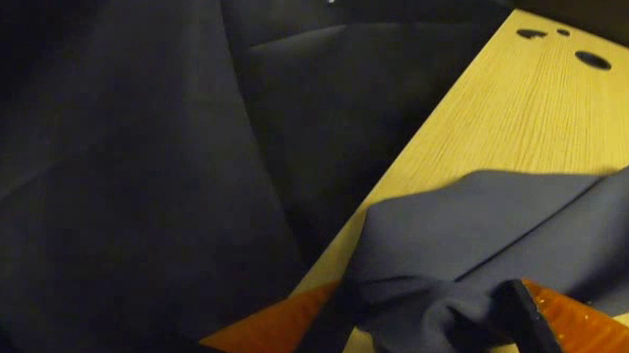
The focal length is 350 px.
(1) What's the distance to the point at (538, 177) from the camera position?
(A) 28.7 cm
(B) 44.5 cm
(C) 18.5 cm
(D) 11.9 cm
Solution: C
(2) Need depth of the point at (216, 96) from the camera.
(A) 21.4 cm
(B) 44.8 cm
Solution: B
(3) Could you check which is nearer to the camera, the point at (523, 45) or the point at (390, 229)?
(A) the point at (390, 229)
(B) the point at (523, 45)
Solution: A
